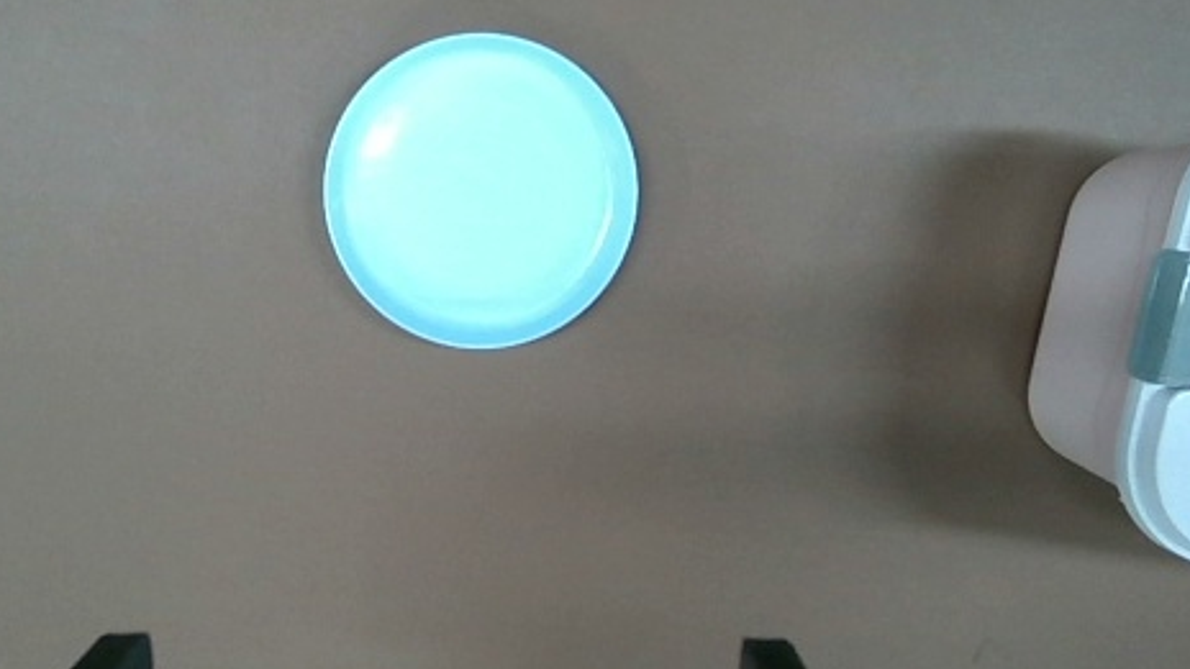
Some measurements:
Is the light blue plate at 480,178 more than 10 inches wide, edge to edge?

no

